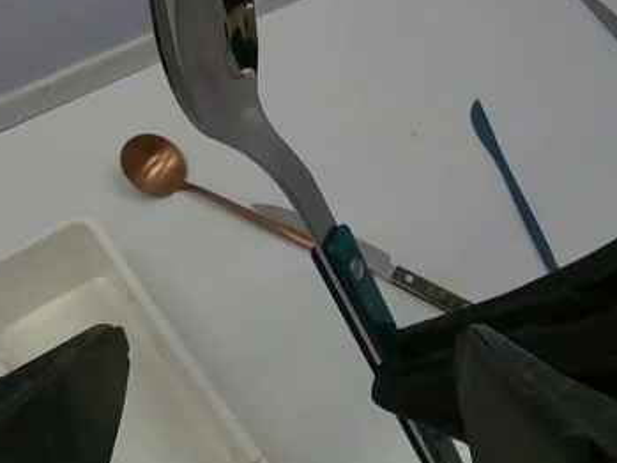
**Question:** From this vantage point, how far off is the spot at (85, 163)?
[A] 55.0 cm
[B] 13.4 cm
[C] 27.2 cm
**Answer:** A

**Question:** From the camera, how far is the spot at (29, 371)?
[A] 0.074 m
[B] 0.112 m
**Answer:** B

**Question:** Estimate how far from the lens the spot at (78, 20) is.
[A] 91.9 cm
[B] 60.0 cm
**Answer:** B

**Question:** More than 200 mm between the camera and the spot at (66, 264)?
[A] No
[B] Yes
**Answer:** B

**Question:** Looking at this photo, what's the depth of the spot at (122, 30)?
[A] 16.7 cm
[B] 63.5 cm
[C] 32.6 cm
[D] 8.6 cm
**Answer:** B

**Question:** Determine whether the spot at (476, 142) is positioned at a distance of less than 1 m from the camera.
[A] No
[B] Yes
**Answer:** B

